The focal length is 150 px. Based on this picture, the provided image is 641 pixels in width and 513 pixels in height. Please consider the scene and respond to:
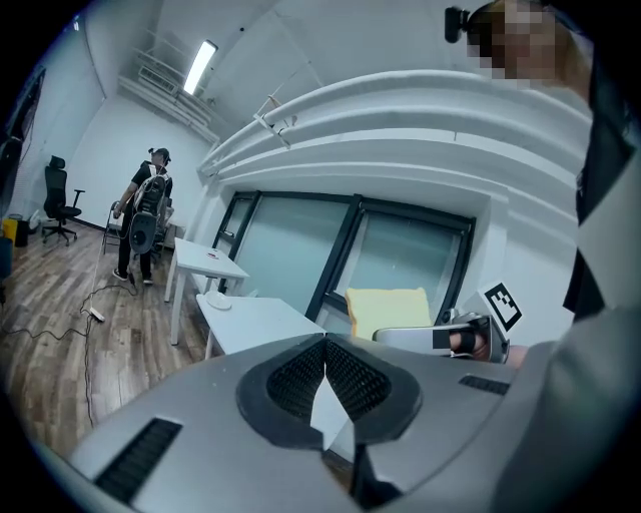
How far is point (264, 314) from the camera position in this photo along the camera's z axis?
778 mm

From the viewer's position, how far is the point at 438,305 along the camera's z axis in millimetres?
827

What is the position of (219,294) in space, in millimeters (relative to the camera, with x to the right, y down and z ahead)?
(-553, 197, 712)

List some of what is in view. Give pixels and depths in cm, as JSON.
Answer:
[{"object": "bread", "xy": [390, 303], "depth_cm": 17.6}, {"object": "plate", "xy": [217, 301], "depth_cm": 64.3}]

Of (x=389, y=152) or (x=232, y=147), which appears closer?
(x=389, y=152)

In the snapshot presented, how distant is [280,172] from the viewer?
1.485 meters

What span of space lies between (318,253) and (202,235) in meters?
2.476

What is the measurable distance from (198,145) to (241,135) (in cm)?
272.9

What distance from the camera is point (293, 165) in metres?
1.411

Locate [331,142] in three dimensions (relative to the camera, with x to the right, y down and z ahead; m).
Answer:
(0.067, -0.913, 1.031)

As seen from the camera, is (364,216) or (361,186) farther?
(364,216)

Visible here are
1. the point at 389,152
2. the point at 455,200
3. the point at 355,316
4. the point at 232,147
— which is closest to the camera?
the point at 355,316

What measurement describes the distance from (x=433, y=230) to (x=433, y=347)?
43.36 inches

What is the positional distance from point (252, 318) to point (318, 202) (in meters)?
1.267

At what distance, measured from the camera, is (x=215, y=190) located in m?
2.694

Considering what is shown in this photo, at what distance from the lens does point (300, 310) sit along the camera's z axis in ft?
4.498

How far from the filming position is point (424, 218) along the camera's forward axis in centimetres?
93.1

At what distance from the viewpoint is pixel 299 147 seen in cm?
121.4
